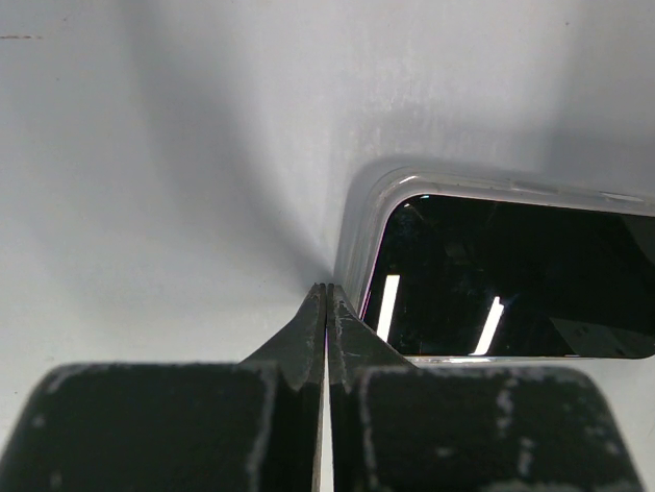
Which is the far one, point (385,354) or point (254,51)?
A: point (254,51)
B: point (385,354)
A

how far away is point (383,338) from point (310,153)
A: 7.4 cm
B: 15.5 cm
A

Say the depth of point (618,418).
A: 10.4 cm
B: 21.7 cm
B

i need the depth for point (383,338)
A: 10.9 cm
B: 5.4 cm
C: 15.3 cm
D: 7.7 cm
C

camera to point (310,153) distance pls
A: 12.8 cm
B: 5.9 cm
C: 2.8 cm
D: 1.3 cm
A

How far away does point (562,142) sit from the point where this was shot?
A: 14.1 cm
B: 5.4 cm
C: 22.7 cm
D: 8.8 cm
A

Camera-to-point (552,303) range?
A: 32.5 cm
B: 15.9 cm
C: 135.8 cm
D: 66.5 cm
B

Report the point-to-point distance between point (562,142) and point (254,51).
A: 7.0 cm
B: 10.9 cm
B

